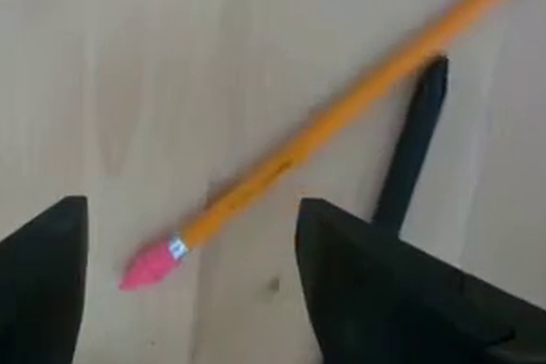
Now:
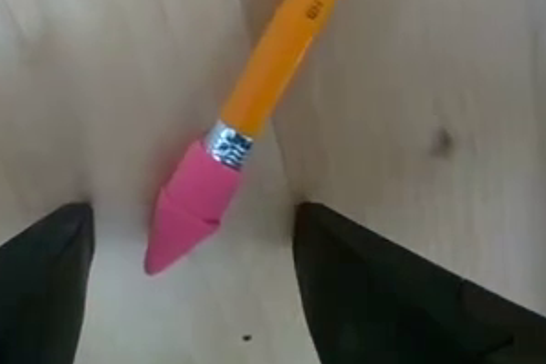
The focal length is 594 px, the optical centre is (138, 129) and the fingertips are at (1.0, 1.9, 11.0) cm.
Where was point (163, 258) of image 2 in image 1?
[129, 285]
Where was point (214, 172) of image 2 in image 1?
[166, 256]
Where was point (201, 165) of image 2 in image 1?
[162, 253]
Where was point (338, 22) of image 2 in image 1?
[242, 216]
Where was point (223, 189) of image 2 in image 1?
[167, 265]
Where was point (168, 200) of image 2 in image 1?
[143, 262]
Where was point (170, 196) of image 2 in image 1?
[144, 260]
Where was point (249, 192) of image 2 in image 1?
[180, 273]
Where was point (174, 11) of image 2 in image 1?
[177, 183]
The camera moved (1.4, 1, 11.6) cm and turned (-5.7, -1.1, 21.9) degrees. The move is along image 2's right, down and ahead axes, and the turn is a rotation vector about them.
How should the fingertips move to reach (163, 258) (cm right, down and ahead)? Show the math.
In image 1: (129, 285)
Lens distortion: small
Without the rotation = (129, 285) rotated by (5.7, 1.1, -21.9) degrees = (187, 215)
Disparity in y = 215 - 258 = -43 px
Pixels from centre = 215 - 129 = 86 px
Depth = (focal length * move down - pixels from centre * move ahead) / disparity = (594 * 1 - 86 * 11.6) / (-43) = (594 - 997.6) / (-43) = -403.6 / (-43) = 9.4 cm
Right of the camera = (x - centre x) * depth / focal length = (163 - 138) * 9.4 / 594 = 0.4 cm
Down from the camera = (y - centre y) * depth / focal length = (258 - 129) * 9.4 / 594 = 2.0 cm
Offset = (right, down, depth) - fingertips = (0.4, 2.0, 9.4) - (1.0, 1.9, 11.0) = (-0.6, 0.1, -1.6) cm
Is that point where the fingertips would close? yes
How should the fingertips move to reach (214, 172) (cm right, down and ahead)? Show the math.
In image 1: (166, 256)
Lens distortion: small
Without the rotation = (166, 256) rotated by (5.7, 1.1, -21.9) degrees = (210, 175)
Disparity in x = 210 - 214 = -4 px, too small to triangulate
Estimated depth ~ 9.8 cm
Right of the camera = (x - centre x) * depth / focal length = (214 - 138) * 9.8 / 594 = 1.3 cm
Down from the camera = (y - centre y) * depth / focal length = (172 - 129) * 9.8 / 594 = 0.7 cm
Offset = (right, down, depth) - fingertips = (1.3, 0.7, 9.8) - (1.0, 1.9, 11.0) = (0.3, -1.2, -1.2) cm
Is that point where the fingertips would close? maybe
